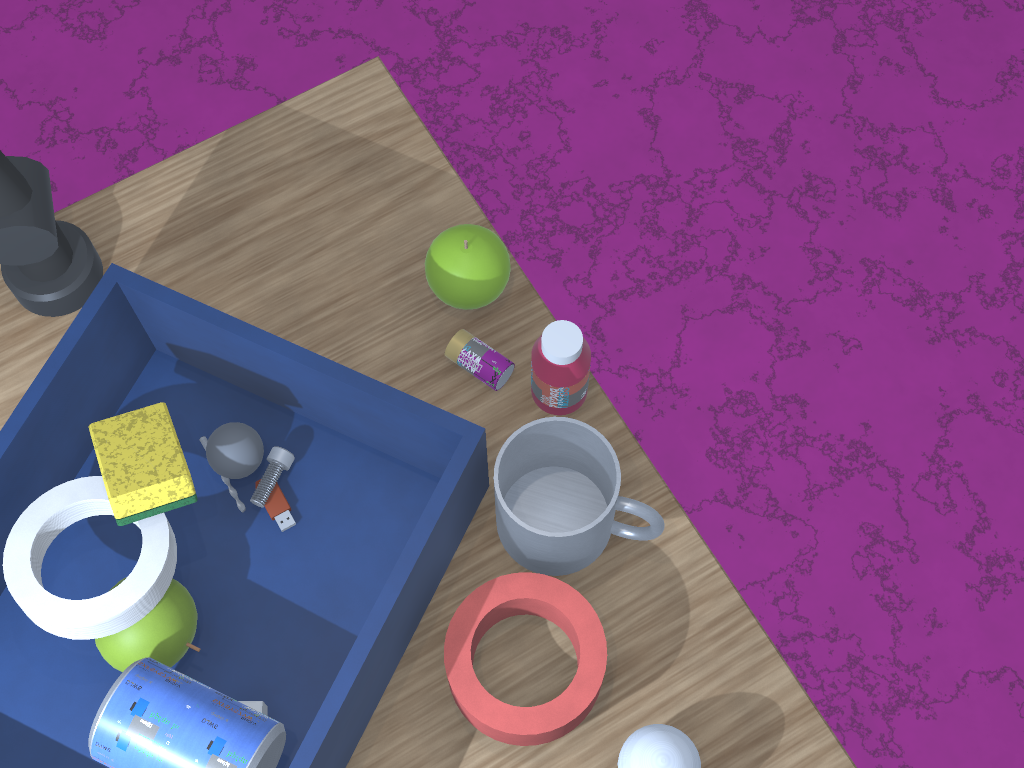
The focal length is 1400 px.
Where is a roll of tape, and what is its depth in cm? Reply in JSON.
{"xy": [549, 607], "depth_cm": 99.1}
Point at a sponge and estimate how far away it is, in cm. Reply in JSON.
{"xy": [142, 464], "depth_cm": 95.1}
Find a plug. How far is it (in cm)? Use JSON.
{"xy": [279, 508], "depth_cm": 105.0}
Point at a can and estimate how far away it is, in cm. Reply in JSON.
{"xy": [179, 724], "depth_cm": 89.9}
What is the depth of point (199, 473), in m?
1.070
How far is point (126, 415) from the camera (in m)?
0.991
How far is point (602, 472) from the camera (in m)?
1.025
